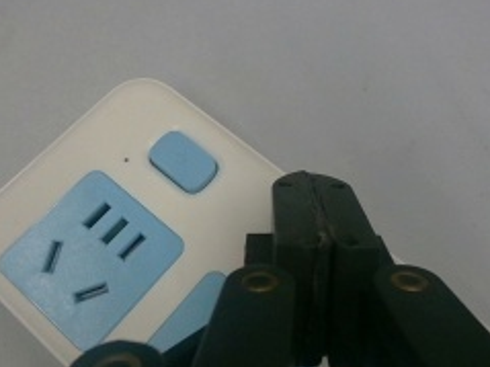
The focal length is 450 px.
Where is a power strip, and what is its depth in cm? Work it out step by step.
Position in the image: (103, 242)
Opposite edges: (29, 326), (229, 132)
Apparent size = √((229 − 29)² + (326 − 132)²) = 279 px
Physical size ≈ 6.8 cm
Depth = focal length × physical size ÷ apparent size = 450 × 6.8 ÷ 279 = 11.0 cm
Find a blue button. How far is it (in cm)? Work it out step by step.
Position in the image: (183, 160)
Opposite edges: (170, 177), (198, 144)
Apparent size = √((198 − 170)² + (177 − 144)²) = 43 px
Physical size ≈ 1.1 cm
Depth = focal length × physical size ÷ apparent size = 450 × 1.1 ÷ 43 = 11.5 cm
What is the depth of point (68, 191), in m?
0.114
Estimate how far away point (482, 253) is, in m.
0.140
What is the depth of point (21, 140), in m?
0.151
